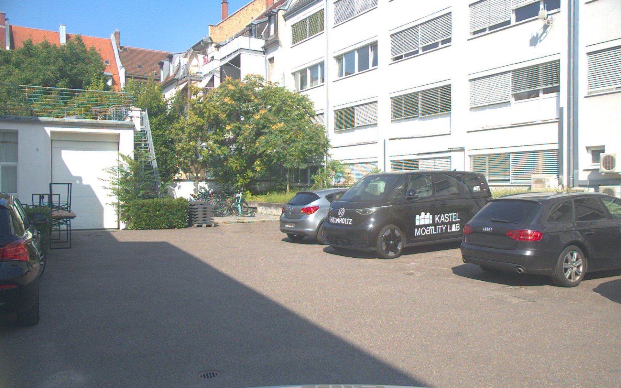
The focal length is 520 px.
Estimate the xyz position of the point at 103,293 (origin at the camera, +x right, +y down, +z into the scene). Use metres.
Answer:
(-3.05, 1.41, 7.53)

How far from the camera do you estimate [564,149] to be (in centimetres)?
1854

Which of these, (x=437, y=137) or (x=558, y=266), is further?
(x=437, y=137)

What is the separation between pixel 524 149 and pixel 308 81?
17124 mm

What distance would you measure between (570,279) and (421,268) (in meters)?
2.91

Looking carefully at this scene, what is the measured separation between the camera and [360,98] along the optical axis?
95.3ft

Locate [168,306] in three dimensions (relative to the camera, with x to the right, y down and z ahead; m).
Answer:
(-1.95, 1.46, 6.92)

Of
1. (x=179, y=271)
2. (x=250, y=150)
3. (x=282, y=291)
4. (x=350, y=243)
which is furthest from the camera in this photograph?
(x=250, y=150)

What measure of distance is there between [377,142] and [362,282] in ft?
64.4

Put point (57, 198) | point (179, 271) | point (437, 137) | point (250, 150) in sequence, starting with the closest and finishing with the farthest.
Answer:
point (179, 271) → point (57, 198) → point (437, 137) → point (250, 150)

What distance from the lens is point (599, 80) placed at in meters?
17.6

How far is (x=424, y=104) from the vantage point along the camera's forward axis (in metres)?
28.3

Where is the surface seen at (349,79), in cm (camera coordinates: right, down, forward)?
(196, -609, 2989)

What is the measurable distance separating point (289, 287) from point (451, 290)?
2449 mm

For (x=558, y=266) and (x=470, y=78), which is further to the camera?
(x=470, y=78)

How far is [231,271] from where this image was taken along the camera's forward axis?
974 centimetres

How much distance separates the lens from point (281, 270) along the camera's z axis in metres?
9.88

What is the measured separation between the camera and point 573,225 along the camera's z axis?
821cm

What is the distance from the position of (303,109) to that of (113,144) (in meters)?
12.1

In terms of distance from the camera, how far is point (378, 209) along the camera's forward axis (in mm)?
11558

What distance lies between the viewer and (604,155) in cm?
1694

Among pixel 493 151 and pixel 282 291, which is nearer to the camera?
pixel 282 291

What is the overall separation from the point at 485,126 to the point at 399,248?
39.6 feet
